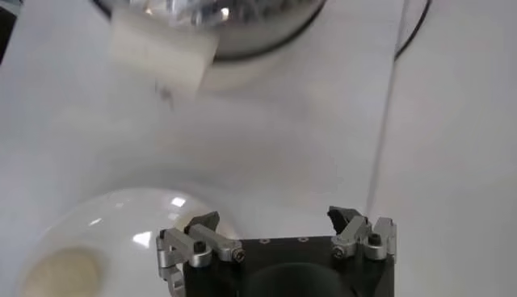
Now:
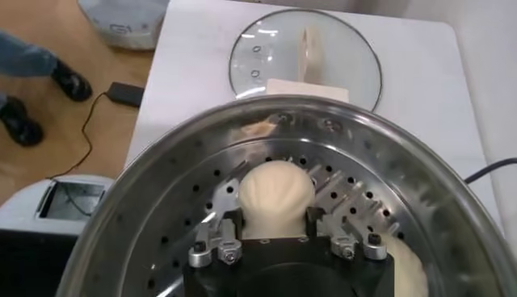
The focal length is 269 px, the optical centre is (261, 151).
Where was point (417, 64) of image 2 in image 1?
out of view
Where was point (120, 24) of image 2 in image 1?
out of view
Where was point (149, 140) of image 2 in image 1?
out of view
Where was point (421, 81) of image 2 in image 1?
out of view
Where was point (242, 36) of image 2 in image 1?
out of view
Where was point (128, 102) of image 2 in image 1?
out of view
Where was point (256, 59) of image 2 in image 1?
out of view
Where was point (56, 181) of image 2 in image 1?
out of view
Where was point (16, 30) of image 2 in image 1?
out of view
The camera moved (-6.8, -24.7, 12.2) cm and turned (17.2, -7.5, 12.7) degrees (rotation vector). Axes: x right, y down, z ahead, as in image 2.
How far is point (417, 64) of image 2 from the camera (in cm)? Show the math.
Match in image 1: out of view, so can't triangulate
Estimated depth: about 51.9 cm
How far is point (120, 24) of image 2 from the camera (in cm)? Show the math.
Match in image 1: out of view, so can't triangulate
Estimated depth: about 144.1 cm
